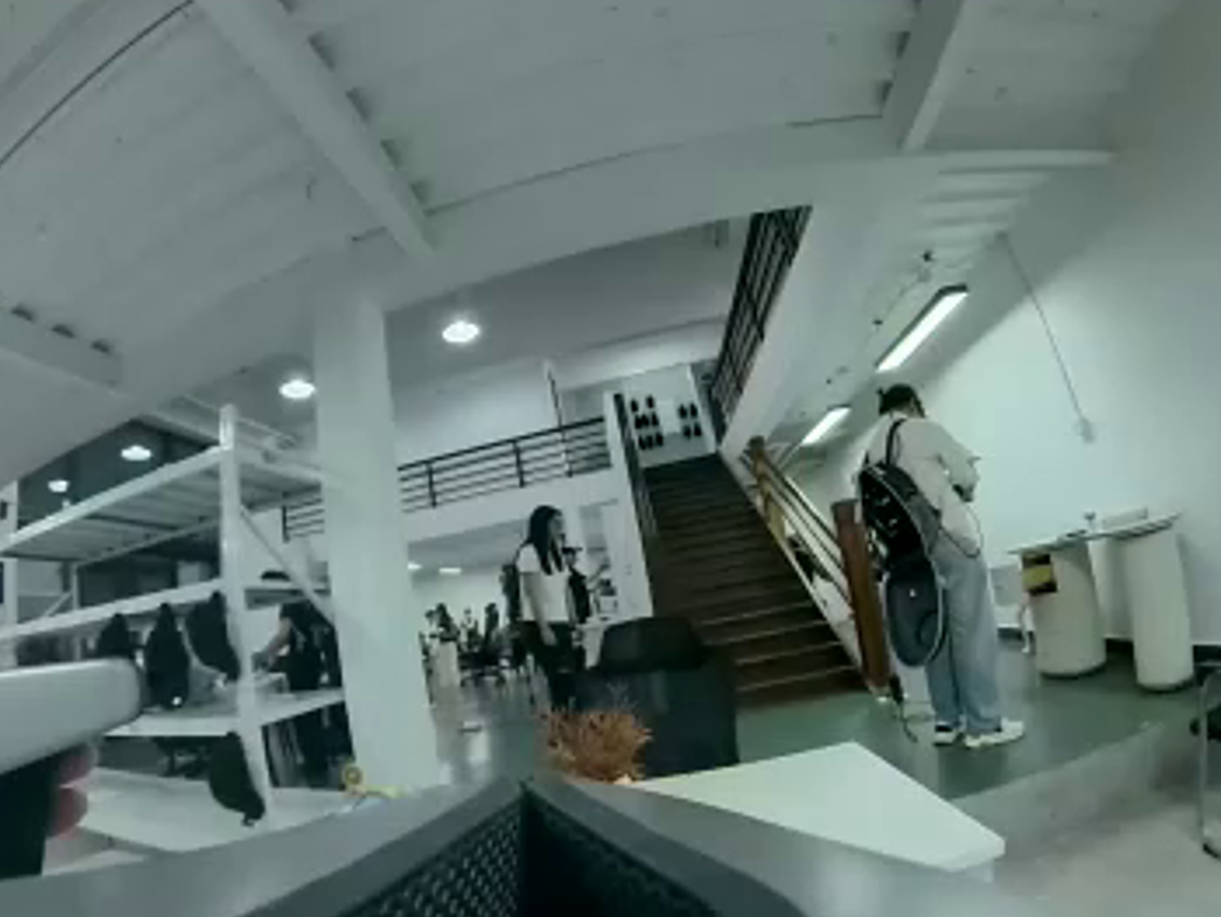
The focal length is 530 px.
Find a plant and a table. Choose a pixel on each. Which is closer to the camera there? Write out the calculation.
Plant: pixel (601, 740), depth ≈ 97.6 cm
Table: pixel (828, 800), depth ≈ 85.5 cm
Comparison: 85.5 < 97.6
Closer: table
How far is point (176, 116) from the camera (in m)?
1.214
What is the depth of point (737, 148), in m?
1.716
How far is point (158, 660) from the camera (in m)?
1.357
